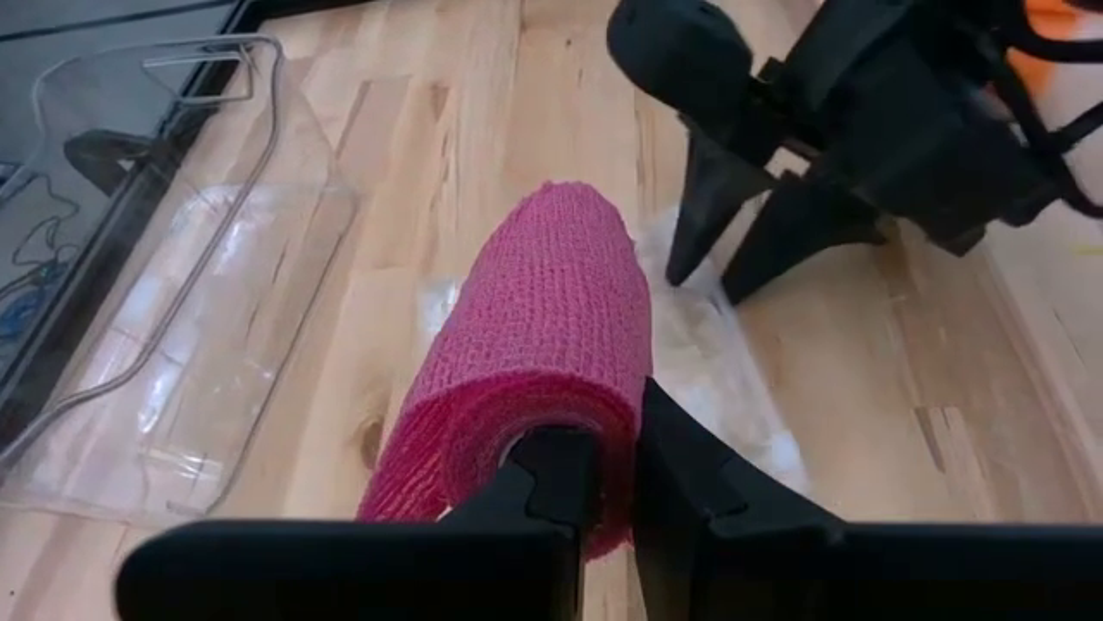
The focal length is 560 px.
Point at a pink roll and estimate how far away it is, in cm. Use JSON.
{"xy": [538, 361], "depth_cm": 8.3}
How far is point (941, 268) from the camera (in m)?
0.28
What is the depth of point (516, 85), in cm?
41.9
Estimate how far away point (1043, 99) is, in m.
0.32
